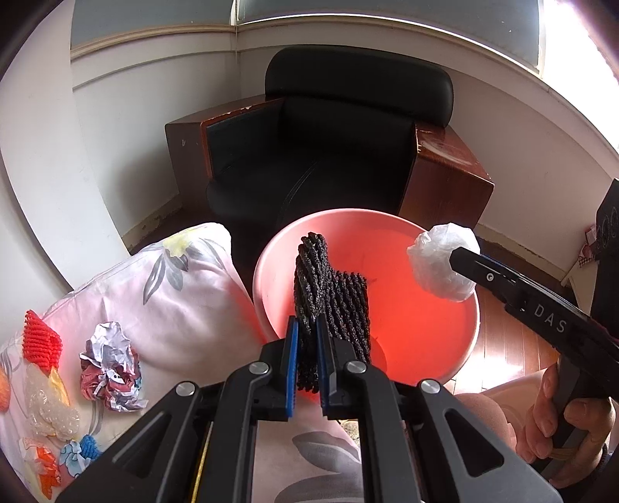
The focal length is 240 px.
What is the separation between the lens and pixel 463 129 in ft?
2.633

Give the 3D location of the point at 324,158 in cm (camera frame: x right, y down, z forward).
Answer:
(5.8, -36.8, 78.3)

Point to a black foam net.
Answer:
[332,294]

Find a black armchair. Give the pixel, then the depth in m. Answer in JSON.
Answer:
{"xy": [328, 155], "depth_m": 0.803}

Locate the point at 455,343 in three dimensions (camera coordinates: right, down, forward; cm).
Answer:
(14.2, 7.7, 18.8)

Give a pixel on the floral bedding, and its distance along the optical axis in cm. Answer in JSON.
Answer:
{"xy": [185, 294], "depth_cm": 23.0}

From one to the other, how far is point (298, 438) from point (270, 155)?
2.722 ft

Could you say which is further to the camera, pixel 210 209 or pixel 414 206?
pixel 210 209

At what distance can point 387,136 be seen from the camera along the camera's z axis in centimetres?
76.4

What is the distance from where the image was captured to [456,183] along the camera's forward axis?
0.387m

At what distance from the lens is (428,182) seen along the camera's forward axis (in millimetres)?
415

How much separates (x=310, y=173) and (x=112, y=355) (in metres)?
0.672

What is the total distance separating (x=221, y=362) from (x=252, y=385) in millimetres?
130

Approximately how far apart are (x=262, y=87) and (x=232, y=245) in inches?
41.39

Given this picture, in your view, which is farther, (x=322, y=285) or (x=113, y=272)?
(x=113, y=272)

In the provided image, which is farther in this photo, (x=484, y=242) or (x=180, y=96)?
(x=484, y=242)

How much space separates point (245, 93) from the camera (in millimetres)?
1181

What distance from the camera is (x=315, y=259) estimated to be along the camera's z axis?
0.141 meters

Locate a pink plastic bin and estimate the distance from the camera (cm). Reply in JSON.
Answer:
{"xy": [445, 348], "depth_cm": 20.0}

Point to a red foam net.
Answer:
(40, 340)

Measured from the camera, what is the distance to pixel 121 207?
2.716 feet

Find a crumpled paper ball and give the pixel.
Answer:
(110, 368)

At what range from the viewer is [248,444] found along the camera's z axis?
0.046 m
